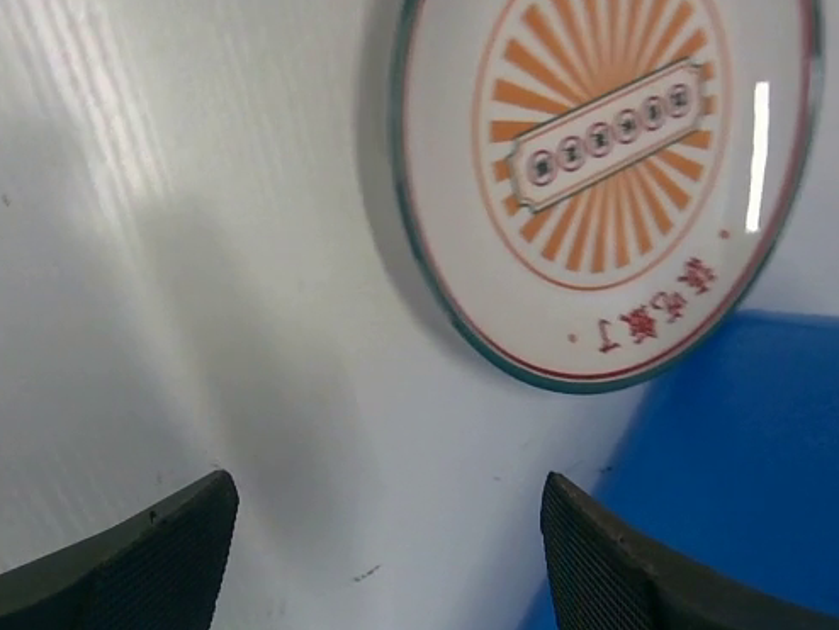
Prompt: If the blue bin located at (787, 457) is the target, which direction of camera turn would correct the aim, right or left?
Response: right

Prompt: Which side edge, right or left, would the rimmed plate located at (602, 148) leave the frame through if it took the longest horizontal path out?
Response: left

